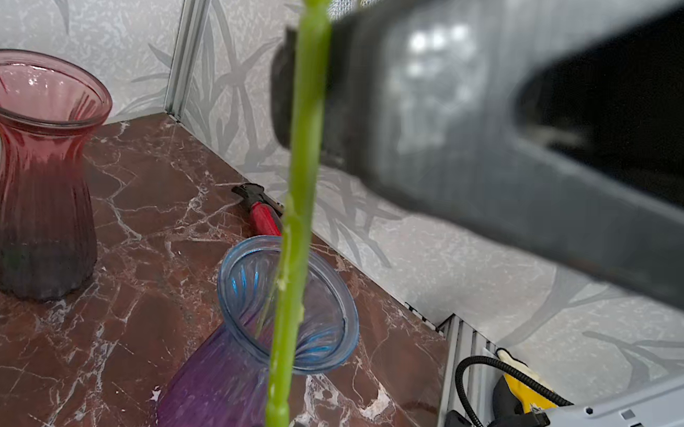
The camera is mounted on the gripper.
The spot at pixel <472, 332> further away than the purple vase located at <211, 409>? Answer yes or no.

Yes

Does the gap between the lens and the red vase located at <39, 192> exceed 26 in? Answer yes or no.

No

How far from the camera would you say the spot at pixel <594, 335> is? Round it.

Approximately 26 in

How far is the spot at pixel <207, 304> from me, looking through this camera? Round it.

Approximately 17 in

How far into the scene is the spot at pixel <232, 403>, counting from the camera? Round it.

Approximately 10 in

